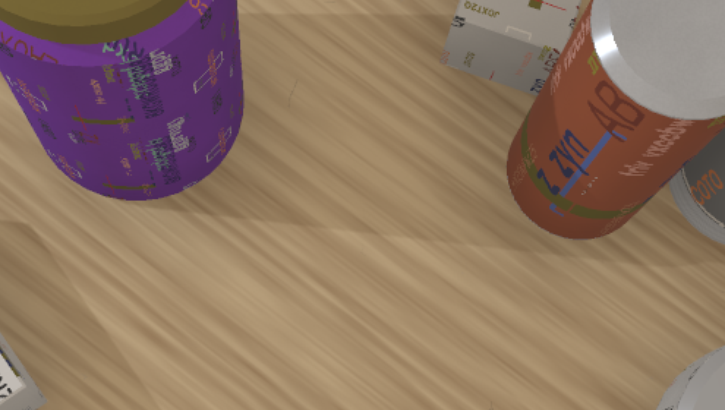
front-most of the spot at (239, 76), the spot at (595, 9) = spot at (595, 9)
distance between the can at (642, 87) and the spot at (547, 12) (metres) = 0.112
camera range to the can at (642, 87) (metres) = 0.321
